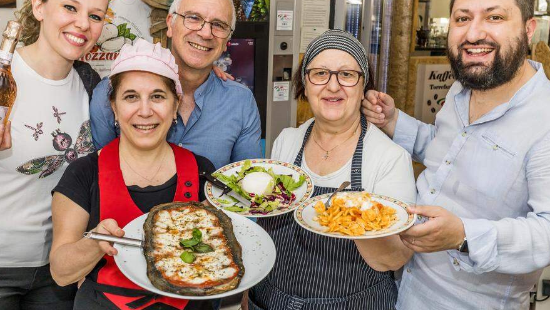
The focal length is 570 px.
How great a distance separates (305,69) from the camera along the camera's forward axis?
202 centimetres

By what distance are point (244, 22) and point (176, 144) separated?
2.40 m

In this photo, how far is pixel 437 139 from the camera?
80.1 inches

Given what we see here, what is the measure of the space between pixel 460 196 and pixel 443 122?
0.30 metres

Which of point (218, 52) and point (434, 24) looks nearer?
point (218, 52)

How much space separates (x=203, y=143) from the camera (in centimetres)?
223

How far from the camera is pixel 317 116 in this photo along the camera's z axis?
2.00 meters

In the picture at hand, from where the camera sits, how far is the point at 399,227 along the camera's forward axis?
5.08 feet

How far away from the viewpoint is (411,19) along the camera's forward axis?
27.6ft

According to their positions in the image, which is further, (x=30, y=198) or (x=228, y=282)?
(x=30, y=198)

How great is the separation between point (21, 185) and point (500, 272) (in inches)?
64.4

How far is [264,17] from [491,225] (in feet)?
10.4

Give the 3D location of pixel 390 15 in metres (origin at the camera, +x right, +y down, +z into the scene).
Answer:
(1.58, -1.91, 7.78)

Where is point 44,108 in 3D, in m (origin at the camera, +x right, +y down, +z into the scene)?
(-0.83, -0.17, 2.02)

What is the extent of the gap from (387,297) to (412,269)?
0.49 ft

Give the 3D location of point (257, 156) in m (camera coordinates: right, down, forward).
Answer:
(-0.07, 0.00, 2.39)

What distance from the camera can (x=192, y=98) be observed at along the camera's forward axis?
2286 millimetres

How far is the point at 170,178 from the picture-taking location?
193cm

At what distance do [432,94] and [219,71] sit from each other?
6.56 meters

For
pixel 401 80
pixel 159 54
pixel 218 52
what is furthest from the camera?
pixel 401 80

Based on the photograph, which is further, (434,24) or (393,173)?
(434,24)

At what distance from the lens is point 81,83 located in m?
2.21

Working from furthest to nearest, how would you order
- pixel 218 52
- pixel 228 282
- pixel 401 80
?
pixel 401 80
pixel 218 52
pixel 228 282
